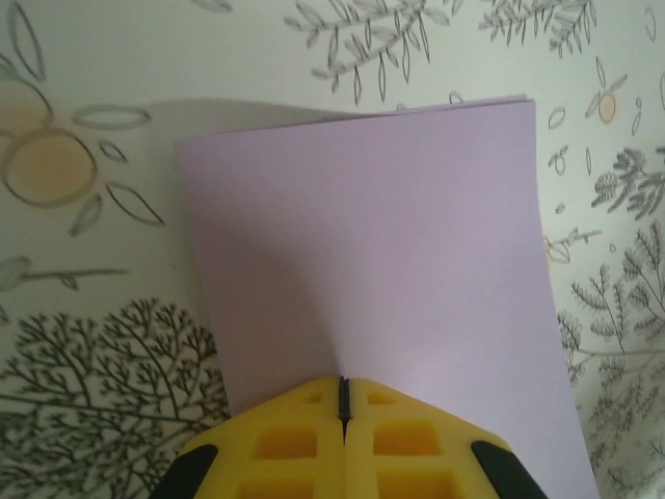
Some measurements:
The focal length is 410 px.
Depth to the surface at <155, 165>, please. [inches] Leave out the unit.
2.8
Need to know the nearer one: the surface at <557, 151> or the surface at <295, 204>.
surface at <295, 204>
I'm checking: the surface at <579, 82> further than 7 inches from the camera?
no
